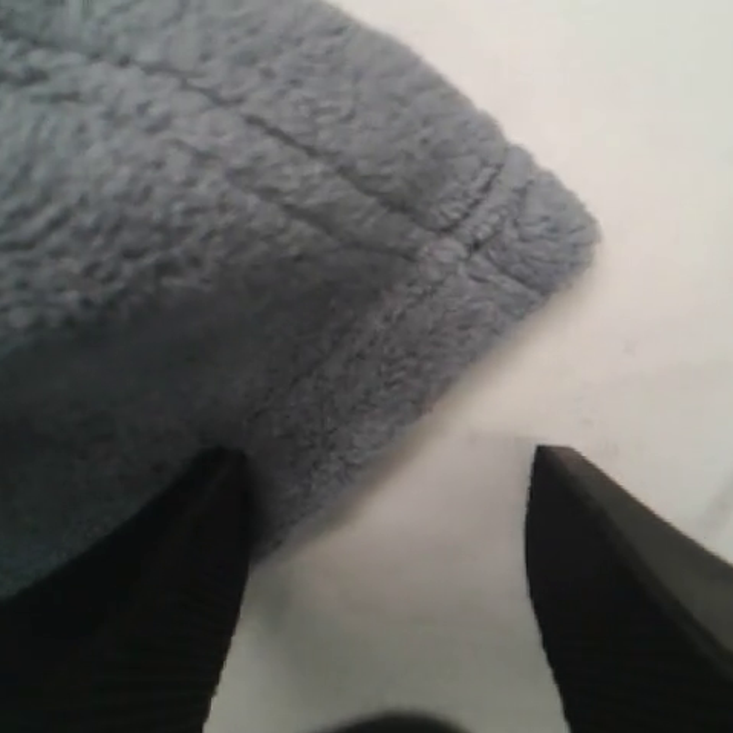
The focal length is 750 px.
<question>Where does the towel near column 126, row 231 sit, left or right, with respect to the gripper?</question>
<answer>Looks like left.</answer>
